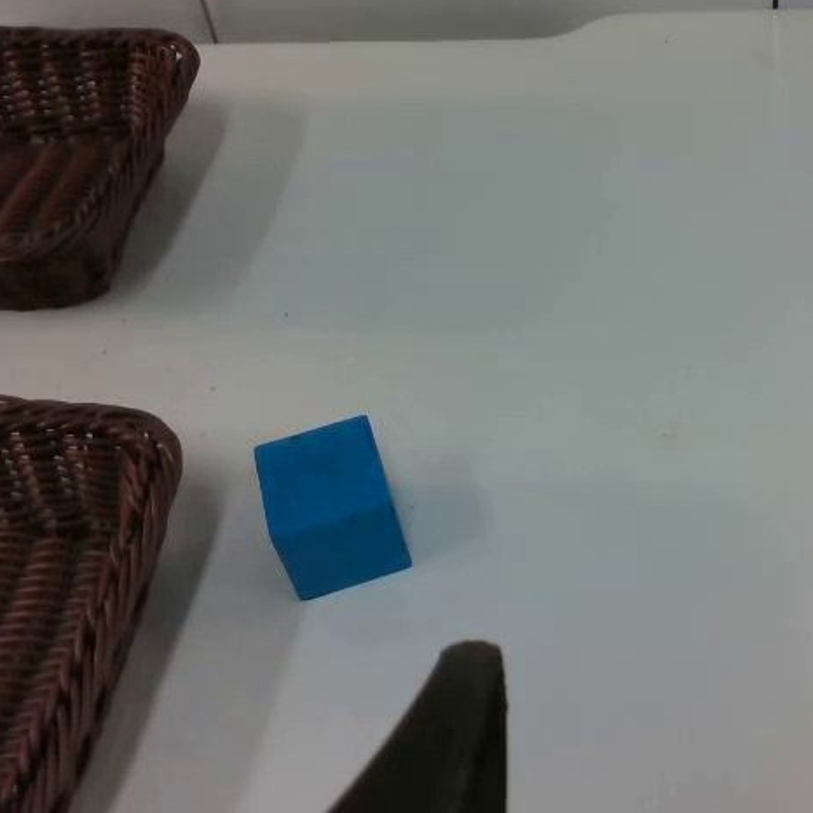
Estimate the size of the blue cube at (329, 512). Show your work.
Real size ≈ 6.6 cm
Opposite edges: (306, 433), (351, 585)
Apparent size = √((351 - 306)² + (585 - 433)²) = 159 px
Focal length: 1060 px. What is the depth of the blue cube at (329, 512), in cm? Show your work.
Depth = focal length · real size / apparent size = 1060 · 6.6 / 159 = 44.0 cm
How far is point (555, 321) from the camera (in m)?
0.542
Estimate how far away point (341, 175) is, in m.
0.634
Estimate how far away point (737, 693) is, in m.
0.406
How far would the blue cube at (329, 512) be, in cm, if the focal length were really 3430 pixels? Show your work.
Depth = focal length · real size / apparent size = 3430 · 6.6 / 159 = 142.4 cm
